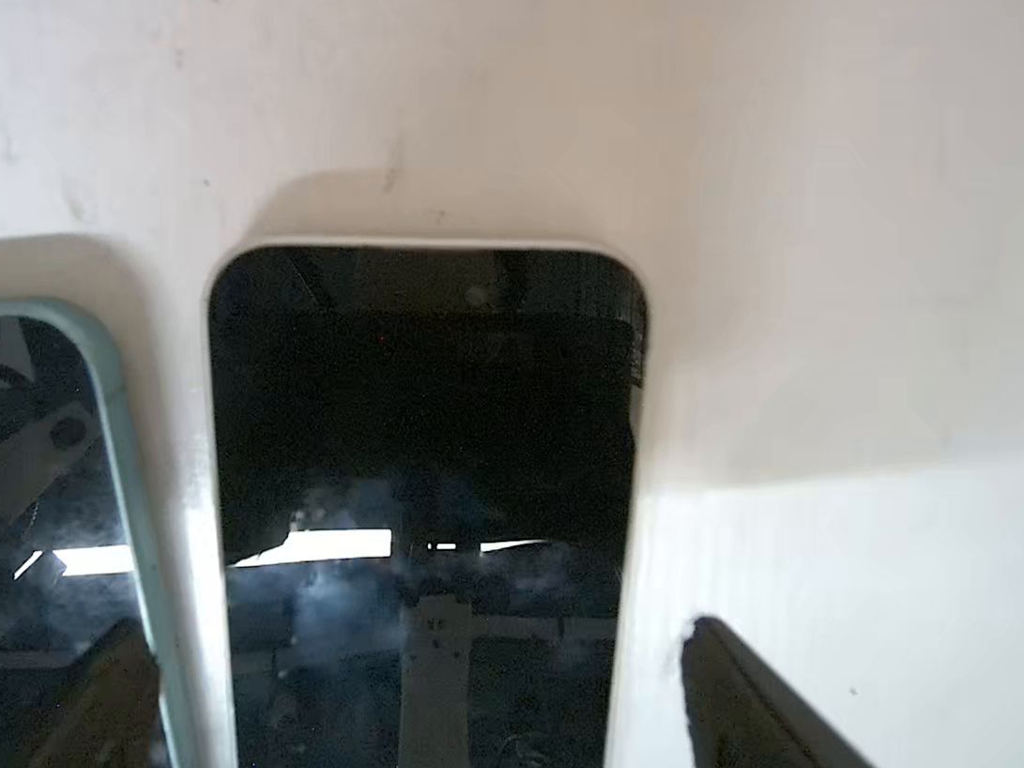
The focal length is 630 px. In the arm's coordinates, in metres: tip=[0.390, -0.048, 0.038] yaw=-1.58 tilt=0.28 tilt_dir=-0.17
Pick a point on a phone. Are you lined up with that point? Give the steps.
Phone: at (424, 430)
Where the gripper would land: (408, 571)
Error right in the picture: about 0.003 m
Error up in the picture: about 0.026 m
Picture right, in the arm's axes = (cos(yaw), sin(yaw)) = (cos(-1.58), sin(-1.58)) = (-0.009, -1.000)
Picture up, in the arm's axes = (-sin(yaw), cos(yaw)) = (1.000, -0.009)
Move = error right * picture right + error up * picture up = 0.003 * (-0.009, -1.000) + 0.026 * (1.000, -0.009) = (0.026, -0.003) m
Goal = tip + move = (0.390, -0.048) + (0.026, -0.003) = (0.416, -0.051) m
Distance to move = sqrt(0.026^2 + (-0.003)^2) = 0.026 m
Lined up (within 0.02 m)? 0.026 >= 0.02, so no
